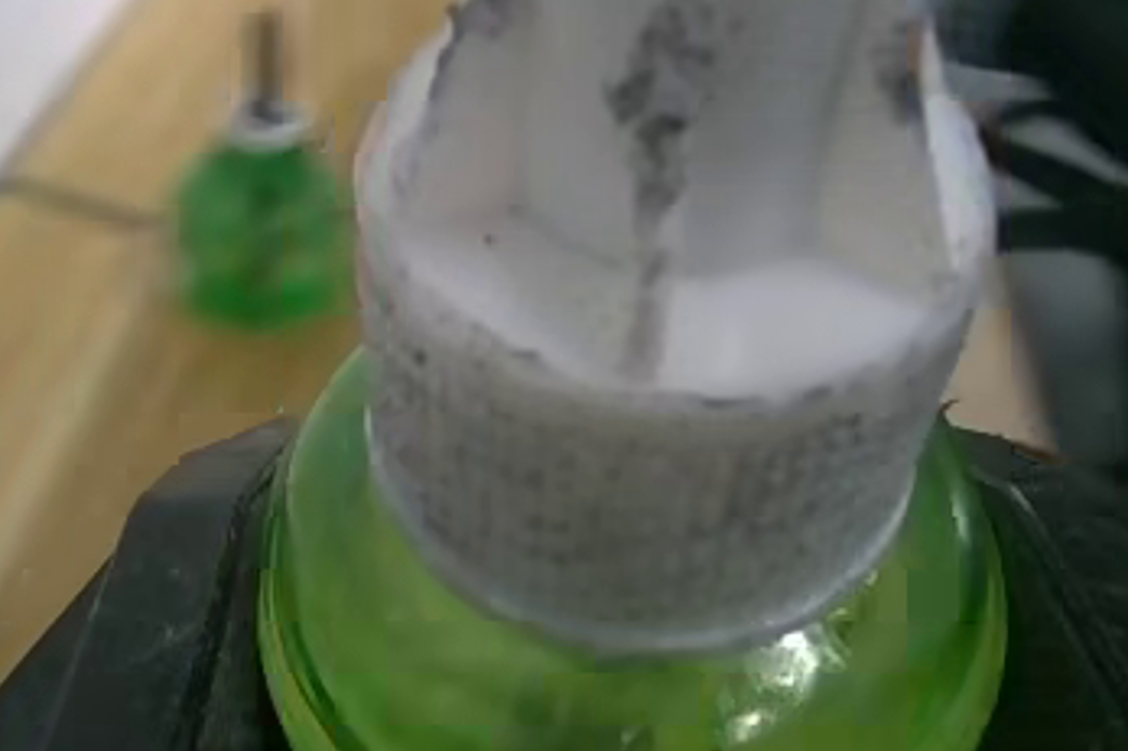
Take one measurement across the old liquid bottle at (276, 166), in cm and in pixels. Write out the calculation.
Physical size ≈ 3.4 cm
Endpoints: (187, 174), (326, 162)
Apparent size = √((326 - 187)² + (174 - 162)²) = 140 px
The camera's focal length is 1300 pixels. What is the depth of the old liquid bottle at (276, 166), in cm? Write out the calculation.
Depth = focal length · physical size / apparent size = 1300 · 3.4 / 140 = 31.6 cm
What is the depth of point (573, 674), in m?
0.061
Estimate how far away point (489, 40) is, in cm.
5.6
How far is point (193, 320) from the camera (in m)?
0.355
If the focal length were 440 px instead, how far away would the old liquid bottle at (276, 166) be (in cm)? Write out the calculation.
Depth = focal length · physical size / apparent size = 440 · 3.4 / 140 = 10.7 cm
